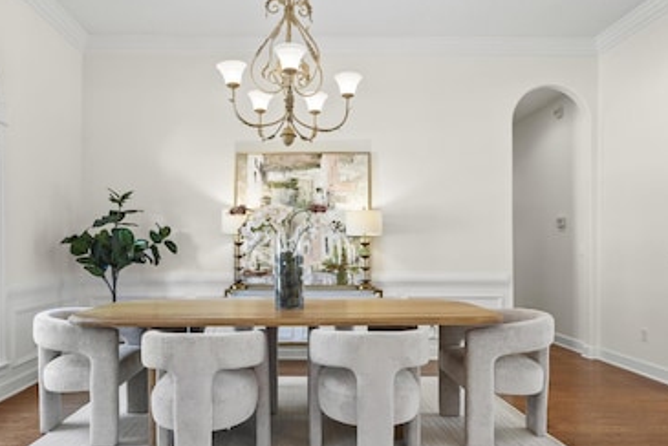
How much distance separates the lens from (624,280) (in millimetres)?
4871

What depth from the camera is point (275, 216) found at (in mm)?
2921

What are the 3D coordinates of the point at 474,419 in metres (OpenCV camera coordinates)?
(0.73, 1.04, 2.76)

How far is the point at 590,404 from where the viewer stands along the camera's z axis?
145 inches

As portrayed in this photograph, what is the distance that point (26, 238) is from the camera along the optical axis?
392cm

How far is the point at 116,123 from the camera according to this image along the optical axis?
5039 millimetres

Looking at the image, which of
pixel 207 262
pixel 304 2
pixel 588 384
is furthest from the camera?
pixel 207 262

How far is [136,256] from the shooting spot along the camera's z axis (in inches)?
175

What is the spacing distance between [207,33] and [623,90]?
386 cm

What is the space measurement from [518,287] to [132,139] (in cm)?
497

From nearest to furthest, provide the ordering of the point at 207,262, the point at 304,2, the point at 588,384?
the point at 304,2 < the point at 588,384 < the point at 207,262

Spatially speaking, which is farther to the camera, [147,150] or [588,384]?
[147,150]

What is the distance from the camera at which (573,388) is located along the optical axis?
13.5 ft

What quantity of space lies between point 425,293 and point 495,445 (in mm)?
2373

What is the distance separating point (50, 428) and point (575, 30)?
5405 mm

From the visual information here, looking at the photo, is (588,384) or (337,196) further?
(337,196)

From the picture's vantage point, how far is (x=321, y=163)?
5126 millimetres

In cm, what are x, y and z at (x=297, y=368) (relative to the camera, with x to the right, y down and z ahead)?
(-33, 128, 453)

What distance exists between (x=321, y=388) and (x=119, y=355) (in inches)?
50.2

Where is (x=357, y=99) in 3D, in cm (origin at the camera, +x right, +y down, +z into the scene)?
(21, -119, 520)

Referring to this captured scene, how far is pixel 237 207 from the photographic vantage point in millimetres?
4816

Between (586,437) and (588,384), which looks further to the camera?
(588,384)

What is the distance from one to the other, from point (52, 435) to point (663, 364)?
4525 mm
